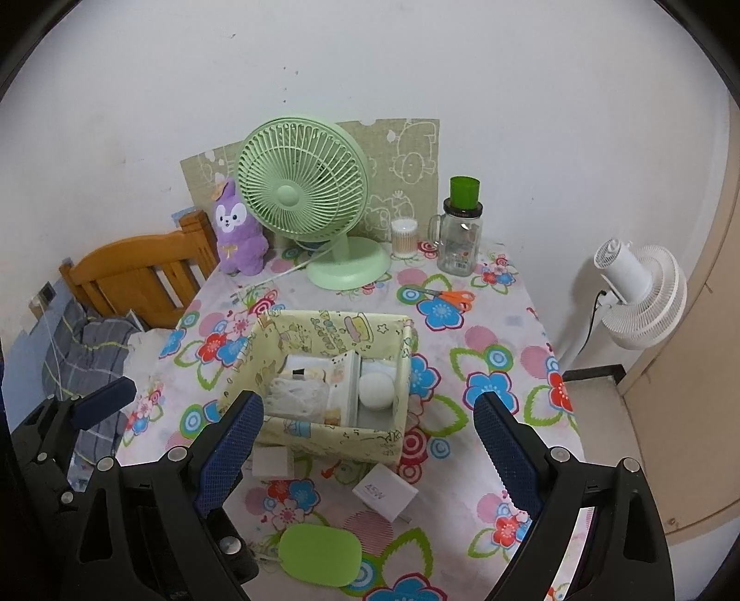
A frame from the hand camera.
The camera is separated from pixel column 183, row 183 by 54.6 centimetres.
The camera is separated from pixel column 355, row 344 by 37.4 centimetres.
The camera is separated from pixel column 453, row 422 by 33.1 centimetres.
The camera is separated from pixel column 325, row 217 by 39.2 centimetres.
The camera is separated from pixel column 477, row 496 by 25.9 centimetres.
The camera is separated from pixel column 410, row 75 by 38.5 centimetres.
In camera coordinates, pixel column 258, row 378 has a depth of 33.7 centimetres.
